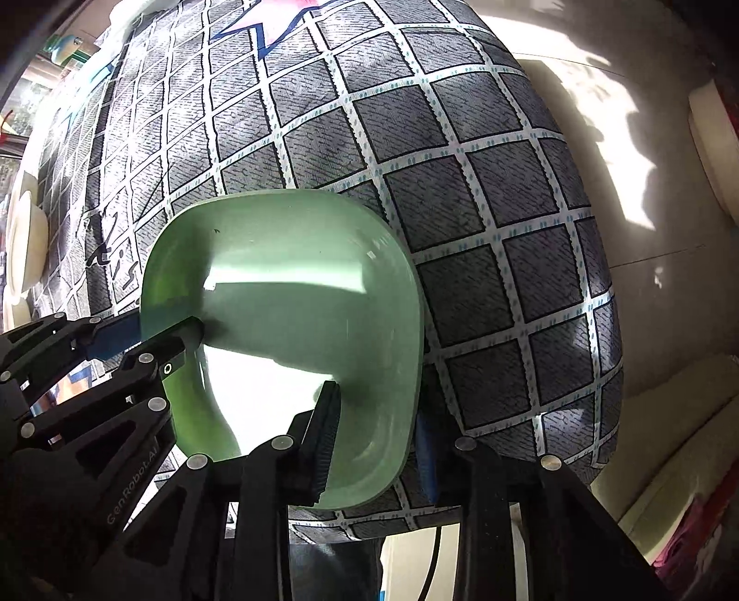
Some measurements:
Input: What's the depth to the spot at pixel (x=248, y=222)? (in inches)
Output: 4.9 in
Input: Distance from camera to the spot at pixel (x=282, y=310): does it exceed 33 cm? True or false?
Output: false
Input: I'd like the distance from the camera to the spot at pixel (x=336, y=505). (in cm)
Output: 11.7 cm
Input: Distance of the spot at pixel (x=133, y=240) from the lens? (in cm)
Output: 16.9 cm
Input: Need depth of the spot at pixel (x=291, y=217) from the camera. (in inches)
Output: 4.8 in
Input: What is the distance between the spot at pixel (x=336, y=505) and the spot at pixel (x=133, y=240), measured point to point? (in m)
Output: 0.244 m
